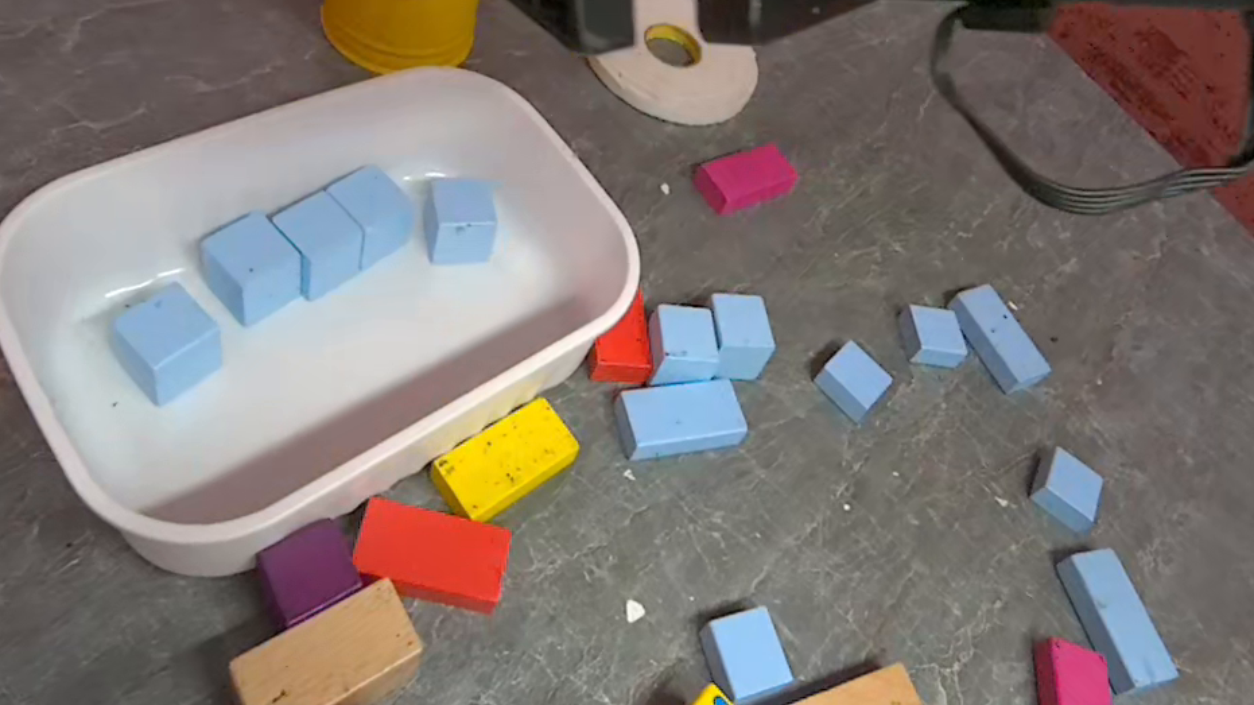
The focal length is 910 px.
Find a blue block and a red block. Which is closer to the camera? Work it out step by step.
Blue block: at (1122, 636), depth ≈ 43.6 cm
Red block: at (431, 552), depth ≈ 36.6 cm
Comparison: 36.6 < 43.6
Closer: red block
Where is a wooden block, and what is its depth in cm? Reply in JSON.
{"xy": [332, 663], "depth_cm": 31.8}
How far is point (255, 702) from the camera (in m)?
0.305
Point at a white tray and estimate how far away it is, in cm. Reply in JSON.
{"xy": [377, 372], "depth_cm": 42.0}
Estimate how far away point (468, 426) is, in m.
0.382
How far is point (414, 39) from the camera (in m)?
0.519
